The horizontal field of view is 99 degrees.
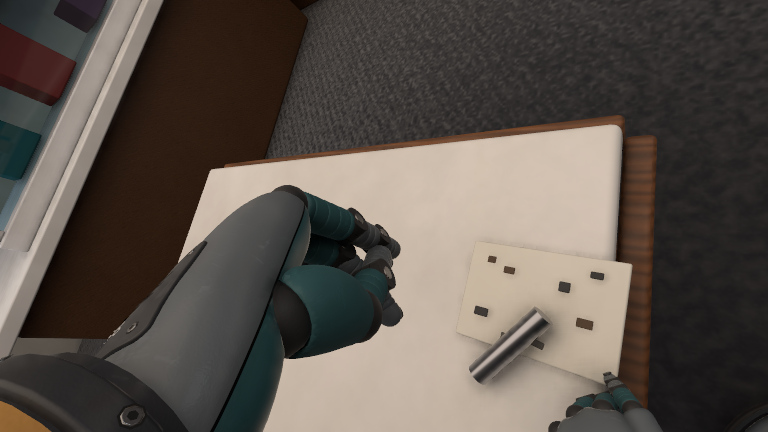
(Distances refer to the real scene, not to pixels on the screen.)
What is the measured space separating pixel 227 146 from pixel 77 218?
93.2cm

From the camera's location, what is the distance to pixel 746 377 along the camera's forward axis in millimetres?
844

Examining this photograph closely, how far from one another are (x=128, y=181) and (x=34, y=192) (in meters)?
0.379

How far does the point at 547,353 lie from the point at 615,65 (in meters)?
1.341

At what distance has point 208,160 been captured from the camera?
2.240 m

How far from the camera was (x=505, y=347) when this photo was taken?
1.250ft

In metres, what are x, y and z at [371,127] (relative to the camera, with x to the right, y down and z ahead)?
(-0.074, -0.527, 1.974)

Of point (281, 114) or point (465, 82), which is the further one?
point (281, 114)

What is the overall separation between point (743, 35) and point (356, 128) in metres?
1.652

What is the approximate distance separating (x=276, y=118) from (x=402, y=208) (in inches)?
93.73

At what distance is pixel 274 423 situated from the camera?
592mm

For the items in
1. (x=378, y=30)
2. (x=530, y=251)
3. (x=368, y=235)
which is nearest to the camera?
(x=368, y=235)

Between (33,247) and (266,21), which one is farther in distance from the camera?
(266,21)

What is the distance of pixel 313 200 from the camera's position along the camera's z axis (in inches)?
5.80

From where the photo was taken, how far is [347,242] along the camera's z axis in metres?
0.179

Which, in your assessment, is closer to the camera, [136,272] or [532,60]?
[532,60]

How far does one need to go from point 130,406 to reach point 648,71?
1603mm

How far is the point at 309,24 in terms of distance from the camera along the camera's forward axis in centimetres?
284.5

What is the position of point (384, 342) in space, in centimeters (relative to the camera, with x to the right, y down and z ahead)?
(0.1, 19.5, 51.1)

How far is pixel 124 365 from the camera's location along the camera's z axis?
0.069m

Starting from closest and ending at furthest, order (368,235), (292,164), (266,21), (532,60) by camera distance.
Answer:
(368,235), (292,164), (532,60), (266,21)

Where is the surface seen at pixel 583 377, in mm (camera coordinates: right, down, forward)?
(213, 172, 354)

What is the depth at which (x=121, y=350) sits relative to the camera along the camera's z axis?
0.074 m
